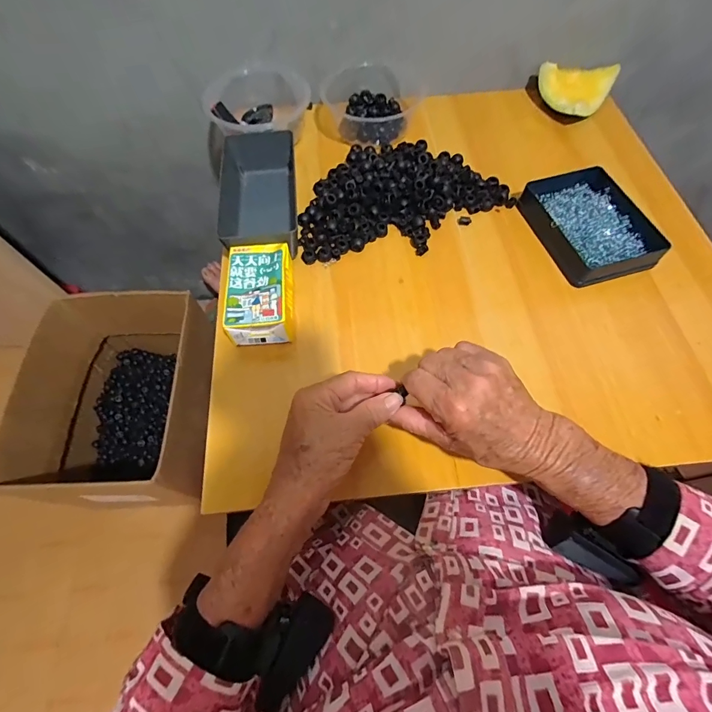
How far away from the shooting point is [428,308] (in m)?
0.431

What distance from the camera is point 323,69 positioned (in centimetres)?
56.8

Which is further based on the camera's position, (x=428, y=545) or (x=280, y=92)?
(x=280, y=92)

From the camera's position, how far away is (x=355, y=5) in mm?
528

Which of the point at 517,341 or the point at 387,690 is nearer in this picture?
the point at 387,690

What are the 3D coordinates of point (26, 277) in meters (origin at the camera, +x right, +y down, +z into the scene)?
(-0.662, -0.158, 0.766)

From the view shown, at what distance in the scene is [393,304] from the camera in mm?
432

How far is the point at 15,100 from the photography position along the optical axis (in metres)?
0.599

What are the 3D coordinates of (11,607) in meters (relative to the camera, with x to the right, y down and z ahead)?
(-0.710, 0.518, 0.785)

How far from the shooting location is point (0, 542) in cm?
87.2

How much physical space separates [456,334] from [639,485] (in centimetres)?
20.4

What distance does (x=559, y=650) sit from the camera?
189mm

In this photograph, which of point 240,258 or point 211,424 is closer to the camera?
point 211,424

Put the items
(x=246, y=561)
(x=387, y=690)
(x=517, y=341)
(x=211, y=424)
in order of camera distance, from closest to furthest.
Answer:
(x=387, y=690)
(x=246, y=561)
(x=211, y=424)
(x=517, y=341)

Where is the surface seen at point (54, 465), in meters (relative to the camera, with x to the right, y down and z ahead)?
(-0.565, 0.206, 0.713)

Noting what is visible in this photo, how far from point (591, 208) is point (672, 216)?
118 millimetres

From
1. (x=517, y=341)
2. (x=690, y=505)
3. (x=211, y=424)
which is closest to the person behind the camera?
(x=690, y=505)

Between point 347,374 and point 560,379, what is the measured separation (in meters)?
0.226

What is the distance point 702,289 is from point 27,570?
4.261 ft

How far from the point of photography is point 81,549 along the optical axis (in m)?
0.821

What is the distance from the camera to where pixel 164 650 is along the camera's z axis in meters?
0.233

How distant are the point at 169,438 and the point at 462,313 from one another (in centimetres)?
48.6

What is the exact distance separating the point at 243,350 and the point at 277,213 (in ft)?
0.882
